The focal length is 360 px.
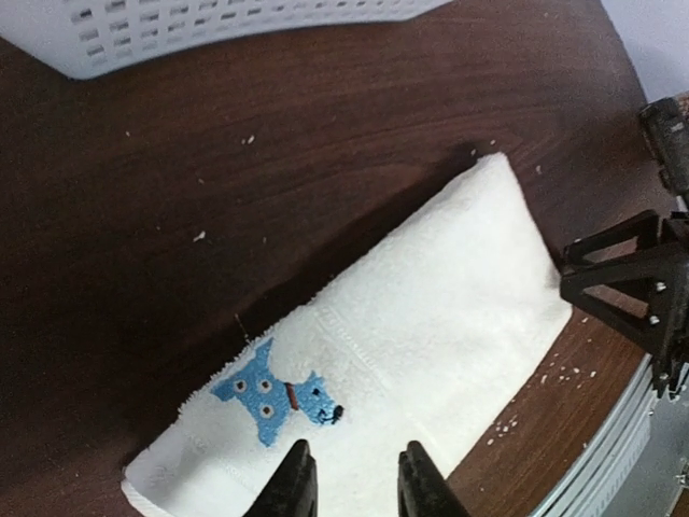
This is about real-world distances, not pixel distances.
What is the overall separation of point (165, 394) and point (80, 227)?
7.6 centimetres

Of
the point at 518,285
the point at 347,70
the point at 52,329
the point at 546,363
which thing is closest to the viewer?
the point at 52,329

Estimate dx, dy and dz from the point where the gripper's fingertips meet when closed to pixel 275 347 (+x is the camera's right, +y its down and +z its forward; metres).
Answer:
(-0.030, -0.024, 0.038)

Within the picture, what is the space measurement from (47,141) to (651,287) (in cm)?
30.6

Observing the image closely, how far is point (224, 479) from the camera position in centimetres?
11.3

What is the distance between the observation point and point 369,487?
152mm

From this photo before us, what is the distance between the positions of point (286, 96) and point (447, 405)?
16.9cm

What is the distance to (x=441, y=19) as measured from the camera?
0.662ft

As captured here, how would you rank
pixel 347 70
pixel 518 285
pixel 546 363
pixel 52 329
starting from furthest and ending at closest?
1. pixel 546 363
2. pixel 518 285
3. pixel 347 70
4. pixel 52 329

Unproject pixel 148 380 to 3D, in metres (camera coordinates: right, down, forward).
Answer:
(-0.083, 0.045, 0.126)

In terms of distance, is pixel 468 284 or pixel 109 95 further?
pixel 468 284

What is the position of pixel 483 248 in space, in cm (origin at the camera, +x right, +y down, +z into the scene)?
(6.7, -1.1, 17.7)

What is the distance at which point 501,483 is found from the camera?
207 mm

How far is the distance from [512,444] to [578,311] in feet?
0.38

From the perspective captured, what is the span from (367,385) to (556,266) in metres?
0.17

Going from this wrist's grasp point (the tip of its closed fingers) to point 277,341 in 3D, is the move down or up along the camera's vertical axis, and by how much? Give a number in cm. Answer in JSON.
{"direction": "up", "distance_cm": 2.6}

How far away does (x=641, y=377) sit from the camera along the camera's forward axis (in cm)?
31.1

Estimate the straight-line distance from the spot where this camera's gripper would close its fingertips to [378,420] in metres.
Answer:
0.06

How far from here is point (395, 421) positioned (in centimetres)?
15.3

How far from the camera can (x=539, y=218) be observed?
0.23 metres

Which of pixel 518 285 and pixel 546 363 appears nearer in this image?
pixel 518 285

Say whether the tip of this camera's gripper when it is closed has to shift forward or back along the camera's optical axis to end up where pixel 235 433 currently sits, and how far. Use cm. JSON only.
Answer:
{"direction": "forward", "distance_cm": 2.6}

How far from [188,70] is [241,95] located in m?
0.03

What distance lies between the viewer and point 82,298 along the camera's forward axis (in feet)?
0.38

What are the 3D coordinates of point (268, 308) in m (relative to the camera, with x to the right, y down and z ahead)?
(-0.036, 0.017, 0.149)

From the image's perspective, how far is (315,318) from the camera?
0.454 ft

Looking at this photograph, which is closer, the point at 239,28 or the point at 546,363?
the point at 239,28
